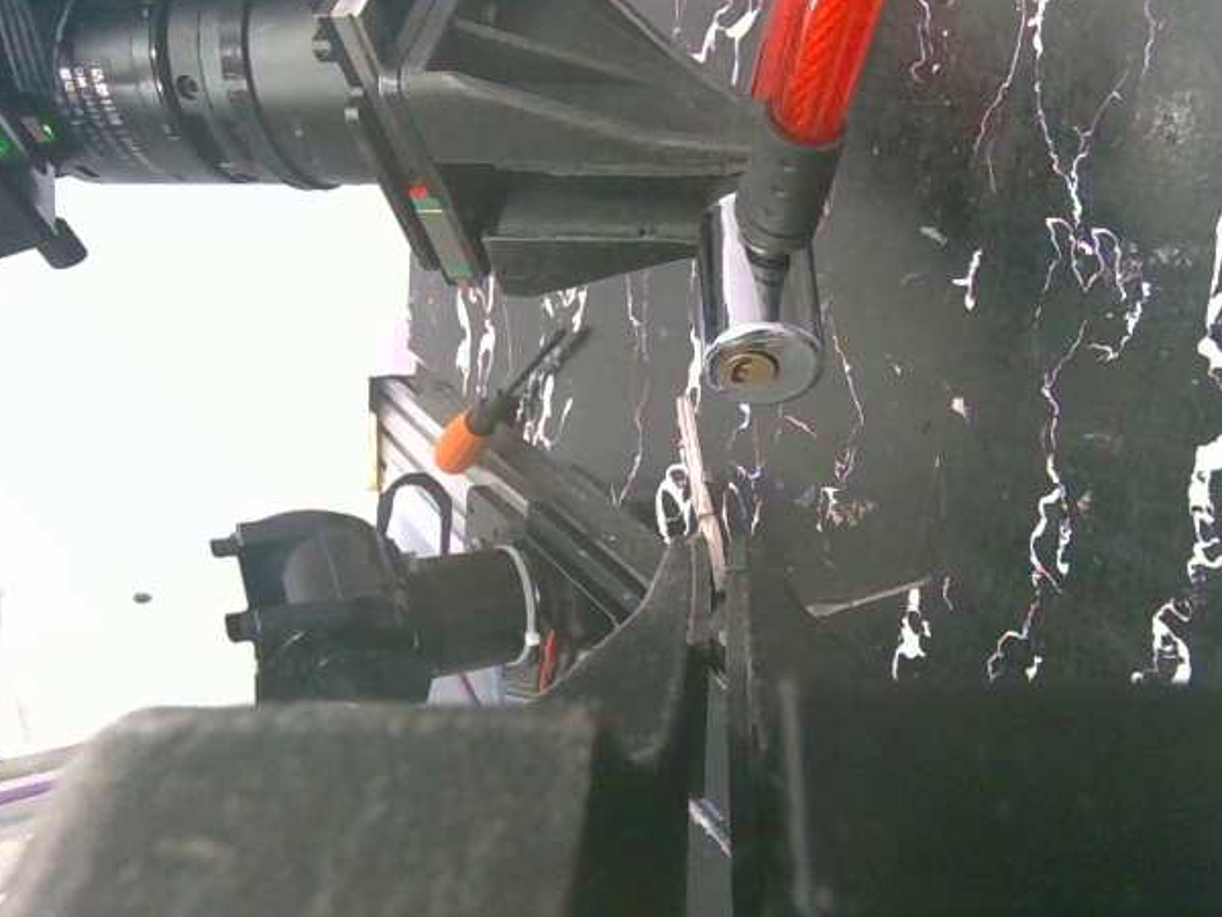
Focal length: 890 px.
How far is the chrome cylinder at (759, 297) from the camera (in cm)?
17.6
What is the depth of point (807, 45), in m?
0.141
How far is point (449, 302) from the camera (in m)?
0.577
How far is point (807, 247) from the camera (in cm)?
17.8
